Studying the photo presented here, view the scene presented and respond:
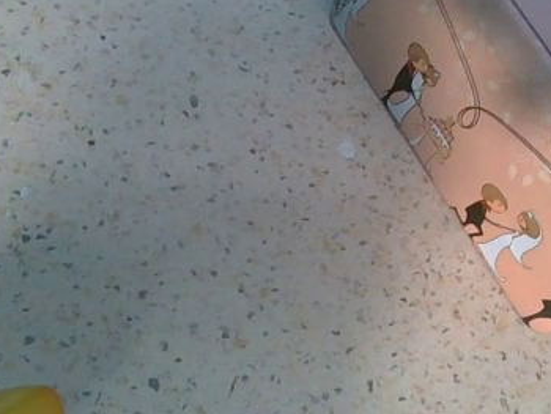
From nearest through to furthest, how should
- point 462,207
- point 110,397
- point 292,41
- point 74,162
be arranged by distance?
1. point 110,397
2. point 74,162
3. point 462,207
4. point 292,41

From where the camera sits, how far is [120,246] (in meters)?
0.212

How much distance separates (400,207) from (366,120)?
0.041 m

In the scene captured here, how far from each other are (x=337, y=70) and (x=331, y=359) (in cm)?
12.5

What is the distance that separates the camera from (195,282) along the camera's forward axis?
21.4 cm

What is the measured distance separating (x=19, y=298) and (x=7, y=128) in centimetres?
5.9

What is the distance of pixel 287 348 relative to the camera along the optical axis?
0.212 meters

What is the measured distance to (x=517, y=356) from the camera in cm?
23.4

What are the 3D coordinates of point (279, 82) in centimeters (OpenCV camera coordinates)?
(0.2, -5.2, 25.6)

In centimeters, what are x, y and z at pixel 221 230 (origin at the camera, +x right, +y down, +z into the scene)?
(-1.9, 0.8, 22.3)

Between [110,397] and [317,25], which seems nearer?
[110,397]

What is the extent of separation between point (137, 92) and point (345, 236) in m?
0.095

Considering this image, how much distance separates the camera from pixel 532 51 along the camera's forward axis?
184mm

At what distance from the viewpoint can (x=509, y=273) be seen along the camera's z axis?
237 millimetres

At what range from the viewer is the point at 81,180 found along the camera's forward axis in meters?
0.218

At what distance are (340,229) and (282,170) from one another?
0.032m

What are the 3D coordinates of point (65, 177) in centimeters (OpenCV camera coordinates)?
(-7.0, -1.0, 21.7)

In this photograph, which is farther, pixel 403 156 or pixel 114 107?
pixel 403 156

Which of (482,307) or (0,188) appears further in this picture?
(482,307)

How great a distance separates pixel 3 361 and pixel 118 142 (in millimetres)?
81

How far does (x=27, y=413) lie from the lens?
9.0 centimetres

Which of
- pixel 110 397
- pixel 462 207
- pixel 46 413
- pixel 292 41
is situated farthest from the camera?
pixel 292 41

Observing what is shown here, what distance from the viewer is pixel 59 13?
0.241m
